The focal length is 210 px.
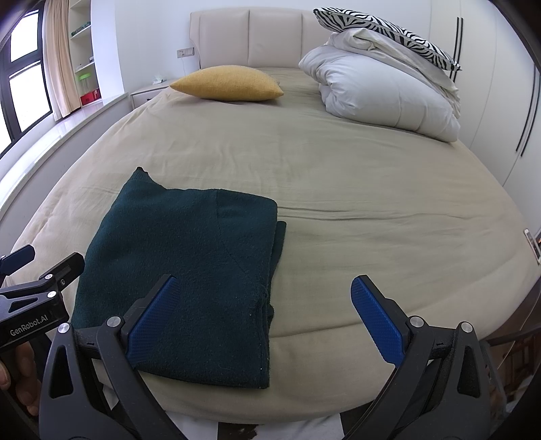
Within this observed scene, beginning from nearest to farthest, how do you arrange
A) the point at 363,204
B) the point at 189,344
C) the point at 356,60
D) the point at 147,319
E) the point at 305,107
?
the point at 147,319, the point at 189,344, the point at 363,204, the point at 356,60, the point at 305,107

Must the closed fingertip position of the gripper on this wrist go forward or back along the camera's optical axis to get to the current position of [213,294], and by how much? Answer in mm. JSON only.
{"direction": "forward", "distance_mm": 49}

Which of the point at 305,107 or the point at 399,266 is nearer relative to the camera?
the point at 399,266

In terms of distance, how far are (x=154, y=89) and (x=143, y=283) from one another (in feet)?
6.005

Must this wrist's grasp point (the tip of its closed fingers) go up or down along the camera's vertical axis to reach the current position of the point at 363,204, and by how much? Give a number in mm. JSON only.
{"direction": "up", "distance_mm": 61}

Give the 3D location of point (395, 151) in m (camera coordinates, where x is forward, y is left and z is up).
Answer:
(0.465, -0.354, 0.185)

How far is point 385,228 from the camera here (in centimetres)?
28.4

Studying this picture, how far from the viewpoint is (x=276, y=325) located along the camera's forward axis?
191 mm

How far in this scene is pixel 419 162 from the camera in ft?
1.454

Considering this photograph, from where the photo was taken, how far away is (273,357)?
0.168m

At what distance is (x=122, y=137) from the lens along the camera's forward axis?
18.99 inches

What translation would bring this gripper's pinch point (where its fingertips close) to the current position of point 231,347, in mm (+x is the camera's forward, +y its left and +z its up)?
(20, 30, -71)

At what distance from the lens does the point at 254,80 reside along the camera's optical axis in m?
0.602

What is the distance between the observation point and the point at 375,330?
0.255 ft

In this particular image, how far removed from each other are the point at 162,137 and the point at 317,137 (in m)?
0.396

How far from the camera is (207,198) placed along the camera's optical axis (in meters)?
0.273

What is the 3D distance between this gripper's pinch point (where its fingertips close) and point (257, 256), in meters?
0.080

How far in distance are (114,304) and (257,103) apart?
0.717 m

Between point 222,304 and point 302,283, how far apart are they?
95mm

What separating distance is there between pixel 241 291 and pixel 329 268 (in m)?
0.115

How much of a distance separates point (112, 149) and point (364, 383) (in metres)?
0.695

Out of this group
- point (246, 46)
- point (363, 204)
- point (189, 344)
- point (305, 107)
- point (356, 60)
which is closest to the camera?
point (189, 344)

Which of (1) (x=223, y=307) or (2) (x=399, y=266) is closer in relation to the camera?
(1) (x=223, y=307)

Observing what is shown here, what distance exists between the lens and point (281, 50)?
126.9 cm

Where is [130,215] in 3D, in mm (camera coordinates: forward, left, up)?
(234, 180, 6)

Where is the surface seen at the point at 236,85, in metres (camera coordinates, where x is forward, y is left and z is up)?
(0.599, 0.100, 0.458)

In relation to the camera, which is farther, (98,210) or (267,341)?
(98,210)
